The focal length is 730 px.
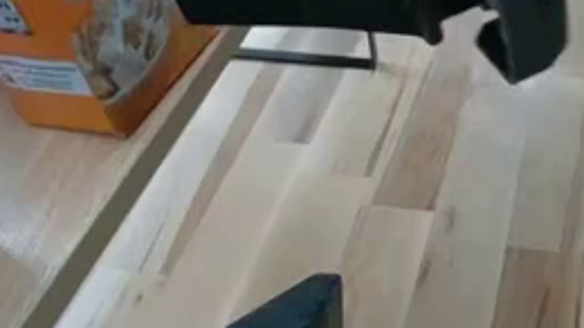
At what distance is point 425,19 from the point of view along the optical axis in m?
0.223

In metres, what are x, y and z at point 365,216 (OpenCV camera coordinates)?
(0.043, 0.031, 0.424)

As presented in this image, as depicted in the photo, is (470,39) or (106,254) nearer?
(106,254)

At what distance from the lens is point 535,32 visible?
0.190 metres

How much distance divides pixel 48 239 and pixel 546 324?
23.0 cm

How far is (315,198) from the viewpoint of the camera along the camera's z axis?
442mm

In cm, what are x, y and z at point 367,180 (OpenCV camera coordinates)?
(4.7, 1.0, 44.5)

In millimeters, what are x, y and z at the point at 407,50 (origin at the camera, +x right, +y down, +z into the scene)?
(86, -84, 533)

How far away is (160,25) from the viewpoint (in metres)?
0.289

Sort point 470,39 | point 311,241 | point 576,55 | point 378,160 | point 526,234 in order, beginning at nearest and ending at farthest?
point 526,234 → point 311,241 → point 378,160 → point 576,55 → point 470,39

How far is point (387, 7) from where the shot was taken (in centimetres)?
23.2

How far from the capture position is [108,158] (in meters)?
0.270

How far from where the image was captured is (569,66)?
0.486 meters

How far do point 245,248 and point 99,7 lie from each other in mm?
193

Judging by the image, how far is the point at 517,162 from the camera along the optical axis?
430mm

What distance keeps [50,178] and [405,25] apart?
0.425 feet

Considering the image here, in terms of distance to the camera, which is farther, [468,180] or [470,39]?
[470,39]

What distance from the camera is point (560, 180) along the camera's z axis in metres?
0.412

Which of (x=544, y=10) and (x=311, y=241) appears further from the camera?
(x=311, y=241)

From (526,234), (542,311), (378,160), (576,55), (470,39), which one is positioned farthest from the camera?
(470,39)

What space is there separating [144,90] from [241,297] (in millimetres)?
152

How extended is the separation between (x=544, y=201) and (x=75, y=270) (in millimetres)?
265

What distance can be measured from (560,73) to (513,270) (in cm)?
17.6
